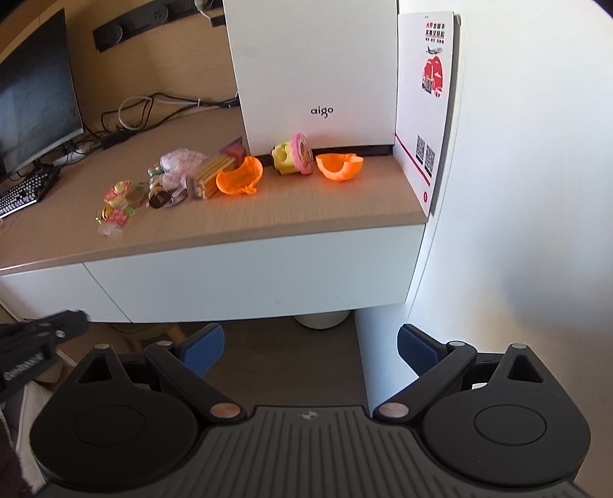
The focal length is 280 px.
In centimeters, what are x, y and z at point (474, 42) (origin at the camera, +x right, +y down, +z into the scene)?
(11.7, -15.4, 13.5)

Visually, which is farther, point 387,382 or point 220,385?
point 220,385

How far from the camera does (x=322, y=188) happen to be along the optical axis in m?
0.33

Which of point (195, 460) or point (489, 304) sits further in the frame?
point (489, 304)

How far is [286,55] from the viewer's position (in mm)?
276

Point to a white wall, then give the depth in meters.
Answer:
[529, 192], 0.128 meters

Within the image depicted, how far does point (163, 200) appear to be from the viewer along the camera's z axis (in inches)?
13.37

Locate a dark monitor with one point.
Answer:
(35, 88)

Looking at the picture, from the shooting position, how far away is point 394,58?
280 millimetres

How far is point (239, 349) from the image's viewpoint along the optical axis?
99.7 cm

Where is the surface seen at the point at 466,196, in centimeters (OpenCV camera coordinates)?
(13.0, -5.0, 21.0)

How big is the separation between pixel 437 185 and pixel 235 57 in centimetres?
27.3

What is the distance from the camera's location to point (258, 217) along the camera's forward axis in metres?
0.30

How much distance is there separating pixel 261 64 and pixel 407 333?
12.91 inches

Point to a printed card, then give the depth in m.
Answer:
(429, 96), 0.222 m

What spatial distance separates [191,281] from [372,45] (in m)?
0.37

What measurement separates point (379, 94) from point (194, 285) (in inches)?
13.55

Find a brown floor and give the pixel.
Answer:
(291, 364)

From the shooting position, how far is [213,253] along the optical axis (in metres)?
0.31

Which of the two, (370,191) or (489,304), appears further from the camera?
(370,191)

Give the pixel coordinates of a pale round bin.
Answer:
(322, 318)

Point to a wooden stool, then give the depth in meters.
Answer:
(153,331), 0.769 meters

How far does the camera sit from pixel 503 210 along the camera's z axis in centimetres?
15.9
